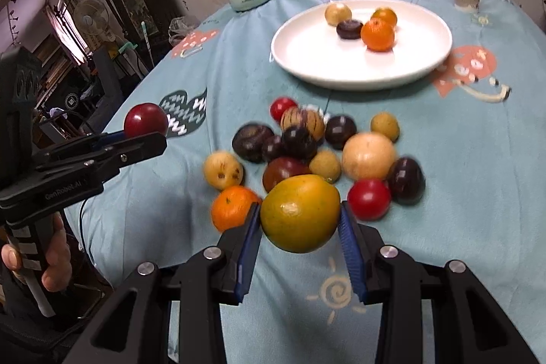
**Quick check: width of the yellow-green orange at <301, 210>?**
Around 0.038 metres, I'd say.

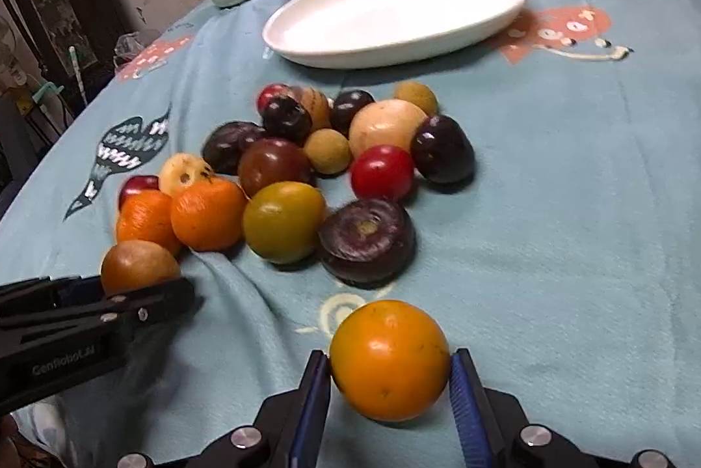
**Quick check: width of the tan fruit at <327, 147>?**
Around 0.023 metres, I'd say.

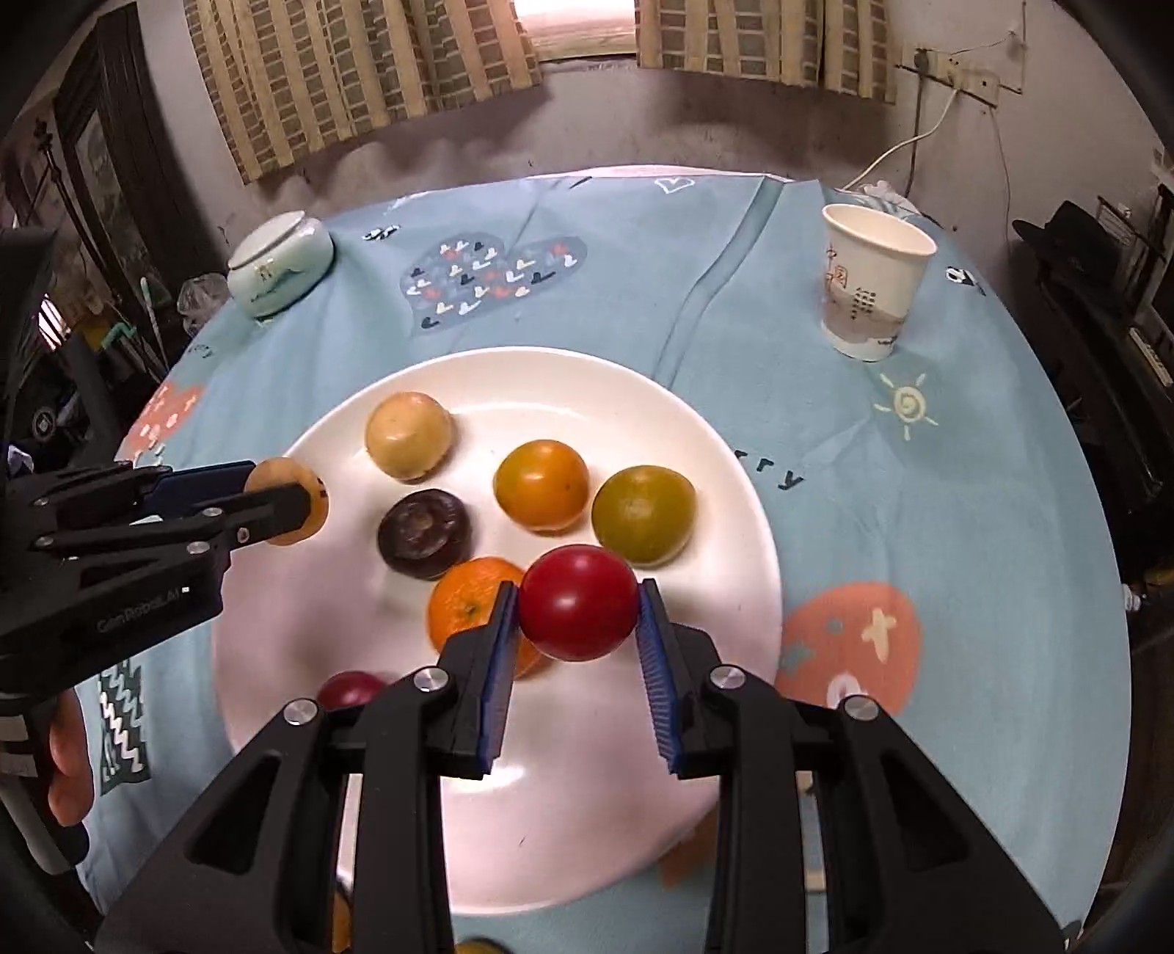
**Quick check: width of the red tomato at <577, 597>?**
Around 0.030 metres, I'd say.

